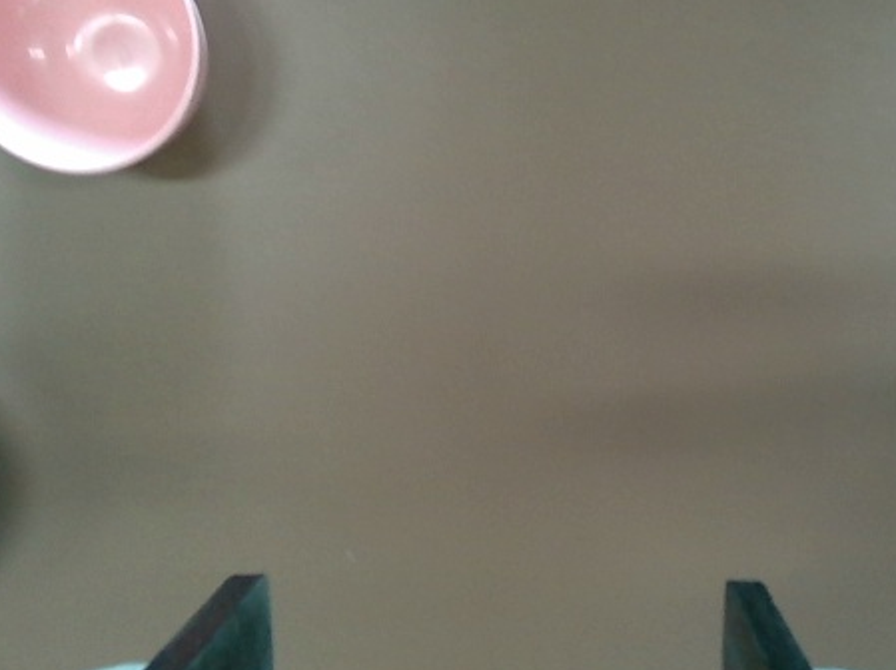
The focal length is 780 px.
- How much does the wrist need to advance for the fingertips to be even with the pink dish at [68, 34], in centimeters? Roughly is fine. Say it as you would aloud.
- thirty centimetres
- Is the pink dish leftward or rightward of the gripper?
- left
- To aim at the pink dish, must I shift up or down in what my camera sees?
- up
